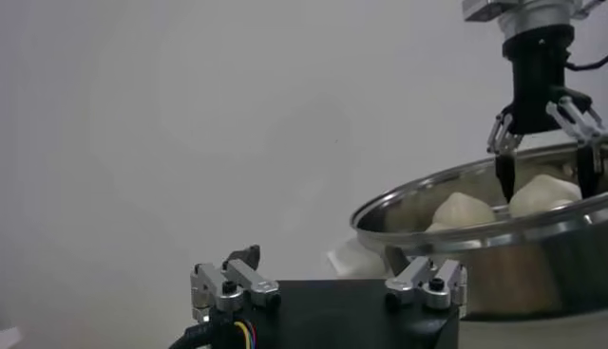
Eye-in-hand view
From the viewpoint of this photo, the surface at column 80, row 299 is sixty-four centimetres away.
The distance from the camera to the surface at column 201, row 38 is sixty-three centimetres.
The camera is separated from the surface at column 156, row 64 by sixty-three centimetres.
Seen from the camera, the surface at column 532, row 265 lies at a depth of twenty-one centimetres.
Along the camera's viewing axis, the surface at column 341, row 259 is thirty-two centimetres out.
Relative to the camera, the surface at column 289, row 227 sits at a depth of sixty-six centimetres.
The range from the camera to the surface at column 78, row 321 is sixty-four centimetres.
